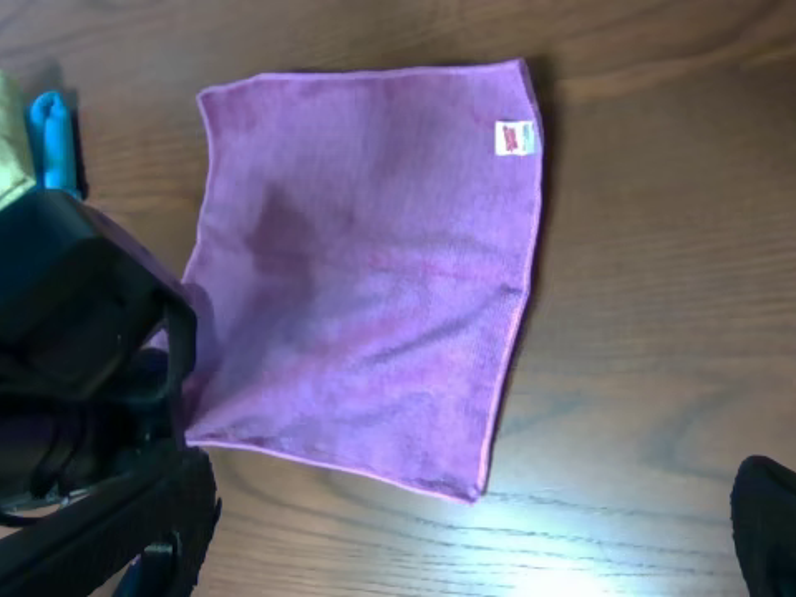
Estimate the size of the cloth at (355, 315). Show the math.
Physical size ~ 29.2 cm
Edges: (343, 469), (376, 71)
Apparent size = sqrt((376 - 343)**2 + (469 - 71)**2) = 399 px
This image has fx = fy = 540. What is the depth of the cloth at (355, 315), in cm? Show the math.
Distance from the camera = focal length * physical size / apparent size = 540 * 29.2 / 399 = 39.5 cm
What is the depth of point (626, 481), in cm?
30.8
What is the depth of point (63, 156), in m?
0.519
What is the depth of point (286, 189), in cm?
42.5
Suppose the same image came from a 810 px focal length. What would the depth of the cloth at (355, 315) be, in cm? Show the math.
Distance from the camera = focal length * physical size / apparent size = 810 * 29.2 / 399 = 59.3 cm
